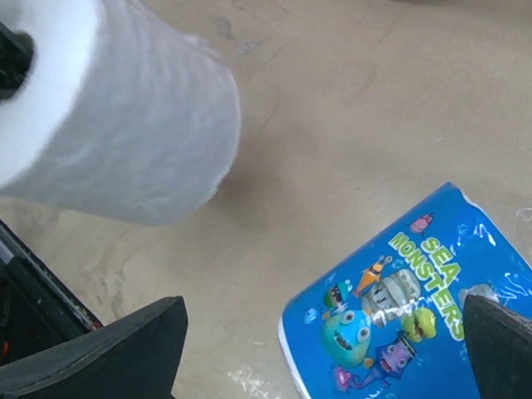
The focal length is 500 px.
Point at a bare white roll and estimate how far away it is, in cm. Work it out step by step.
Pixel: (109, 140)
Endpoints: (53, 204), (145, 8)
Apparent span = √((145 − 53)² + (204 − 8)²) = 217 px
Physical span ≈ 9.7 cm
Distance = focal length × physical span / apparent span = 500 × 9.7 / 217 = 22.4 cm
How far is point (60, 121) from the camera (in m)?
0.192
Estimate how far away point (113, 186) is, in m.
0.225
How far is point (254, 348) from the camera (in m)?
0.324
